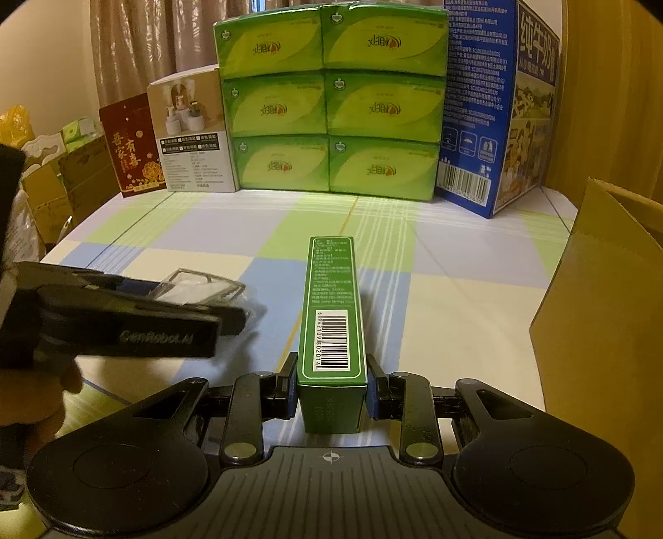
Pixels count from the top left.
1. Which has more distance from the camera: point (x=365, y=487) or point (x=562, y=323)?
point (x=562, y=323)
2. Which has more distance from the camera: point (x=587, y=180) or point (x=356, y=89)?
point (x=587, y=180)
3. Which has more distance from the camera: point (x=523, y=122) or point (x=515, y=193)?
point (x=515, y=193)
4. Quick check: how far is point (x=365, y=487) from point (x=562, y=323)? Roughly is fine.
0.17 m
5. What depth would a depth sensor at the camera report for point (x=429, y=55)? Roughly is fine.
0.24 m
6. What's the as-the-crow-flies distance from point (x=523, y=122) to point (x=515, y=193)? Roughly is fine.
0.11 m
